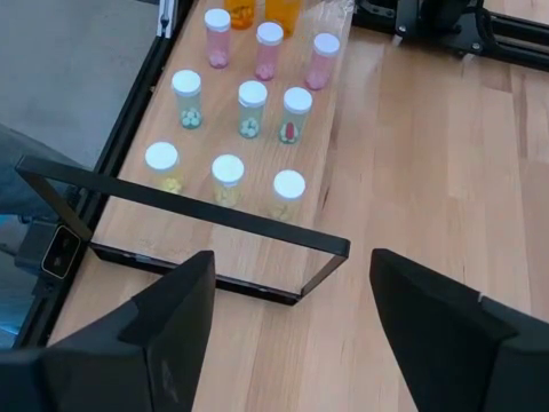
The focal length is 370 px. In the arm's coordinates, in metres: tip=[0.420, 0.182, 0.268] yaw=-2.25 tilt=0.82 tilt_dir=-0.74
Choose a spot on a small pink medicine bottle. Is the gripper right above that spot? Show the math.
Small pink medicine bottle: pixel (325, 53)
Where the gripper would land: (258, 350)
Gap right in the picture ≈ 0.062 m
Gap up in the picture ≈ 0.277 m
Picture right, in the arm's axes = (cos(yaw), sin(yaw)) = (cos(-2.25), sin(-2.25)) = (-0.628, -0.778)
Picture up, in the arm's axes = (-sin(yaw), cos(yaw)) = (0.778, -0.628)
Move = gap right × picture right + gap up × picture up = 0.062 × (-0.628, -0.778) + 0.277 × (0.778, -0.628) = (0.177, -0.222) m
Goal = tip + move = (0.420, 0.182) + (0.177, -0.222) = (0.597, -0.040) m
Distance to move = √(0.177² + (-0.222)²) = 0.284 m
Lined up (within 0.02 m)? 0.284 ≥ 0.02, so no
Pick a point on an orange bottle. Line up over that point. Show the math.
Orange bottle: pixel (286, 16)
Where the gripper would land: (258, 350)
Gap right in the picture ≈ 0.026 m
Gap up in the picture ≈ 0.360 m
Picture right, in the arm's axes = (cos(yaw), sin(yaw)) = (cos(-2.25), sin(-2.25)) = (-0.628, -0.778)
Picture up, in the arm's axes = (-sin(yaw), cos(yaw)) = (0.778, -0.628)
Move = gap right × picture right + gap up × picture up = 0.026 × (-0.628, -0.778) + 0.360 × (0.778, -0.628) = (0.264, -0.246) m
Goal = tip + move = (0.420, 0.182) + (0.264, -0.246) = (0.684, -0.064) m
Distance to move = √(0.264² + (-0.246)²) = 0.361 m
Lined up before the move (within 0.02 m)? 0.361 ≥ 0.02, so no
